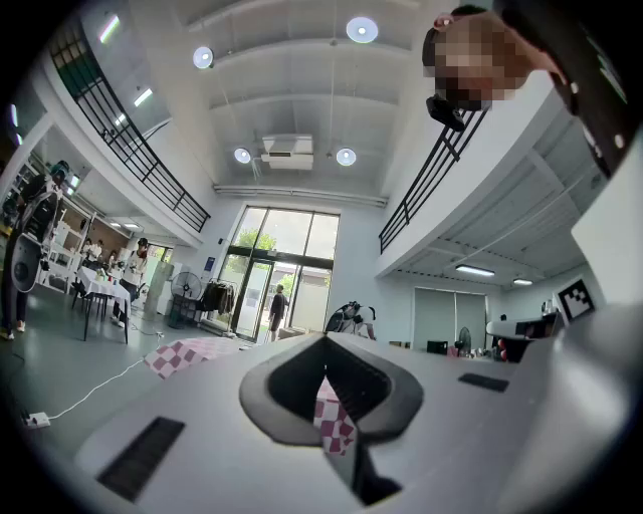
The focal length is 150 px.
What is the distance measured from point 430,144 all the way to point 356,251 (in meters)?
3.111

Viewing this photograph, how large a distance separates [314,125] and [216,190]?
4.235 meters

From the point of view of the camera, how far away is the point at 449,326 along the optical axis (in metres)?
3.489

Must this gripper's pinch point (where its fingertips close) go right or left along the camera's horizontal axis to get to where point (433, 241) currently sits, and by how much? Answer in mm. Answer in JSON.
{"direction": "right", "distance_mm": 1818}

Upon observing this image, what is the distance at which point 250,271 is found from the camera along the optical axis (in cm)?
436.0

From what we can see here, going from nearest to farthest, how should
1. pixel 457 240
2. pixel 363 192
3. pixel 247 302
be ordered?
pixel 457 240
pixel 247 302
pixel 363 192

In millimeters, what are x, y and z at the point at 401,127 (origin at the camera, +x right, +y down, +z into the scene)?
(2001, -3321, 2869)

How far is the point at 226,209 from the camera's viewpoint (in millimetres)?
4924

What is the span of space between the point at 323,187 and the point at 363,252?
2.614 meters

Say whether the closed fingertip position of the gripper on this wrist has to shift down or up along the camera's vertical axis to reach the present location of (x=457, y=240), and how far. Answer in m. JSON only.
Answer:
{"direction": "up", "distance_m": 0.379}

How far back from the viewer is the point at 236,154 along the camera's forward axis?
140.93 inches

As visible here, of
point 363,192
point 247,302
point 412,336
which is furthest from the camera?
point 363,192

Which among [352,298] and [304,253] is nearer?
[352,298]

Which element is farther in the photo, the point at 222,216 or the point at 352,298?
the point at 222,216

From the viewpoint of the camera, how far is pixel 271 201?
4.940 metres

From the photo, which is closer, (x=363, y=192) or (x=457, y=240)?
(x=457, y=240)

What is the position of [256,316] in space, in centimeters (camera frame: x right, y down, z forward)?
(-183.0, 162.6, 389.2)

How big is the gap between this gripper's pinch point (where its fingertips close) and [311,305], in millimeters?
4099

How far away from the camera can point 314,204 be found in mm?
4853

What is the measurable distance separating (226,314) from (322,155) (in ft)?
19.310

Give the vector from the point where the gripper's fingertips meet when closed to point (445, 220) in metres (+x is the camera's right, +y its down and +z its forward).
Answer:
(1.509, -0.527, 1.428)

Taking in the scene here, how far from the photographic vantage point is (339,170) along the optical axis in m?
4.763

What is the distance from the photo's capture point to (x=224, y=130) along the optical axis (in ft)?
11.970

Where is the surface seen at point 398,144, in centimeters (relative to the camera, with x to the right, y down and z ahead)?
(192.2, -290.8, 305.8)

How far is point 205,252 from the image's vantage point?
4.305 metres

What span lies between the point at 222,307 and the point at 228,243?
2187 mm

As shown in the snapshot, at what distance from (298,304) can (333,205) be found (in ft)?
10.815
